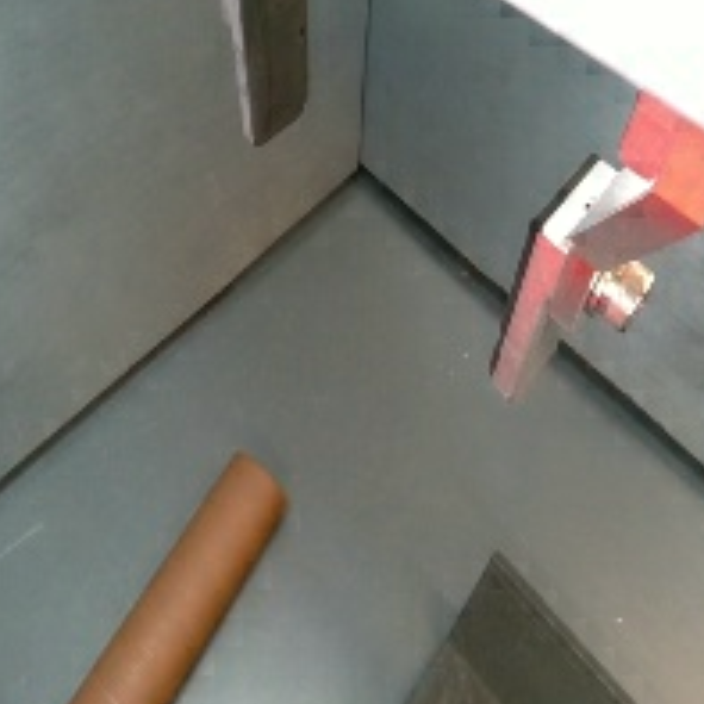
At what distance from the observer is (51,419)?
1.015 ft

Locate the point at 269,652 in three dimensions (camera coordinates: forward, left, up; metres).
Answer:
(0.268, 0.039, -0.107)

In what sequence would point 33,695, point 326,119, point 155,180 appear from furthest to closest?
1. point 326,119
2. point 155,180
3. point 33,695

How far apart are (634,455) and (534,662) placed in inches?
4.80

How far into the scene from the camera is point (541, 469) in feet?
1.019

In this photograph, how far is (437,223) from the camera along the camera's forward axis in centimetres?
37.9

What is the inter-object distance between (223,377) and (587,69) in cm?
25.9

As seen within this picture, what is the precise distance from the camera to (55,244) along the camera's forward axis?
30.5 centimetres

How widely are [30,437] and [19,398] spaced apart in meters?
0.017

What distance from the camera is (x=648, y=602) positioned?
27.8cm

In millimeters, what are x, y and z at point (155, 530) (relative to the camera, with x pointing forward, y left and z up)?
(294, 103, -70)

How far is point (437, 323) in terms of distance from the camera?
0.355m

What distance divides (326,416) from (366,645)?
9.8cm

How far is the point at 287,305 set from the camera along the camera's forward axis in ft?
1.186

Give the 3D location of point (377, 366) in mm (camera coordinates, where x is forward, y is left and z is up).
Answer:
(341, -15, -6)

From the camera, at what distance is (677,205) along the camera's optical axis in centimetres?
9.1

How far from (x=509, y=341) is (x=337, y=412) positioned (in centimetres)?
20.3

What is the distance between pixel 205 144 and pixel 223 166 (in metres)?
0.015

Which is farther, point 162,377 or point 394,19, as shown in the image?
point 394,19

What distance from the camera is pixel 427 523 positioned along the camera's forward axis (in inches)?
11.69

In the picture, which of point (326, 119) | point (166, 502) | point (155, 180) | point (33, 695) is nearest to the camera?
point (33, 695)

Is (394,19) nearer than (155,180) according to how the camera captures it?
No

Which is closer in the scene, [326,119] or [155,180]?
[155,180]
